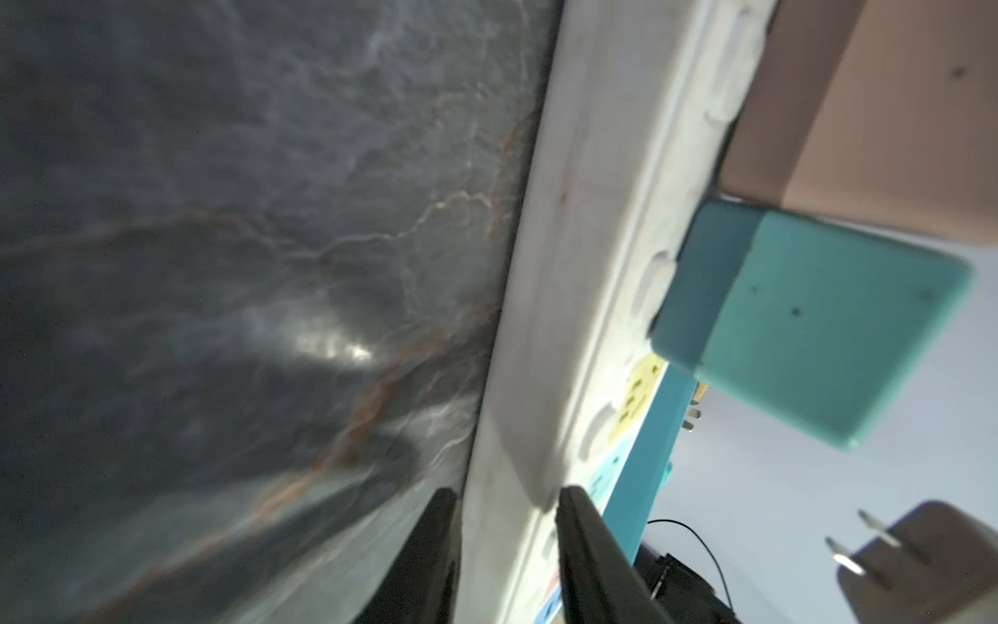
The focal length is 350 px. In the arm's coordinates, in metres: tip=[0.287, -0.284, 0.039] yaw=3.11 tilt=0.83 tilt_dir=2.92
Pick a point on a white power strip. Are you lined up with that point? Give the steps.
White power strip: at (653, 68)
Going straight down, the gripper lands at: (503, 506)
Error right in the picture ≈ 0.028 m
Error up in the picture ≈ 0.093 m
Picture right, in the arm's axes = (cos(yaw), sin(yaw)) = (cos(3.11), sin(3.11)) = (-1.000, 0.032)
Picture up, in the arm's axes = (-sin(yaw), cos(yaw)) = (-0.032, -1.000)
Move = error right * picture right + error up * picture up = 0.028 * (-1.000, 0.032) + 0.093 * (-0.032, -1.000) = (-0.031, -0.092) m
Target = tip + move = (0.287, -0.284) + (-0.031, -0.092) = (0.256, -0.376) m
Length of the move = sqrt((-0.031)^2 + (-0.092)^2) = 0.097 m
Lined up (within 0.02 m)? 0.097 >= 0.02, so no
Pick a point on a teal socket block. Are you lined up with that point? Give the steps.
Teal socket block: at (805, 310)
Going straight down, the gripper lands at: (503, 506)
Error right in the picture ≈ 0.050 m
Error up in the picture ≈ 0.054 m
Picture right, in the arm's axes = (cos(yaw), sin(yaw)) = (cos(3.11), sin(3.11)) = (-1.000, 0.032)
Picture up, in the arm's axes = (-sin(yaw), cos(yaw)) = (-0.032, -1.000)
Move = error right * picture right + error up * picture up = 0.050 * (-1.000, 0.032) + 0.054 * (-0.032, -1.000) = (-0.052, -0.052) m
Target = tip + move = (0.287, -0.284) + (-0.052, -0.052) = (0.235, -0.336) m
Length of the move = sqrt((-0.052)^2 + (-0.052)^2) = 0.074 m
Lined up (within 0.02 m)? 0.074 >= 0.02, so no
